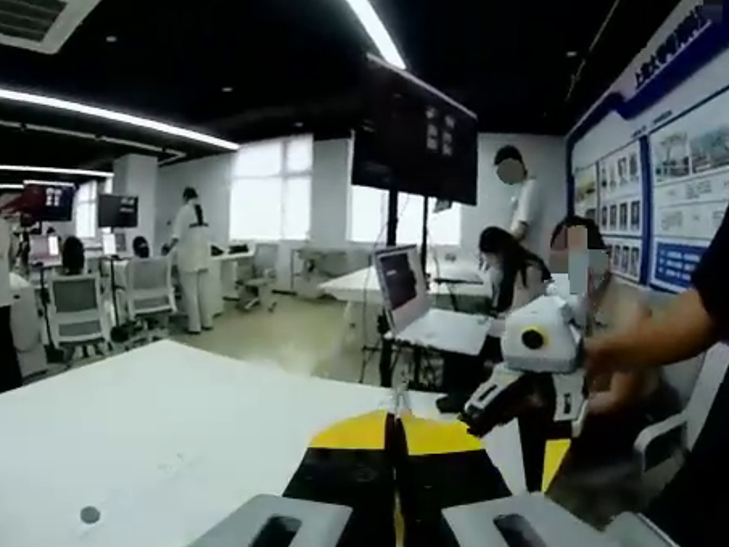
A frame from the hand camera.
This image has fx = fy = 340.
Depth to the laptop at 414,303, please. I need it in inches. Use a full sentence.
Seen from the camera, the laptop at 414,303 lies at a depth of 42.7 in.
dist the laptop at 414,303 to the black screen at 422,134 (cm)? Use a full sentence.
The laptop at 414,303 and the black screen at 422,134 are 52.4 cm apart.
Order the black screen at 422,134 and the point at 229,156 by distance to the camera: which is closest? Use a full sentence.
Comparing how far the black screen at 422,134 and the point at 229,156 are from the camera, the nearer is the black screen at 422,134.
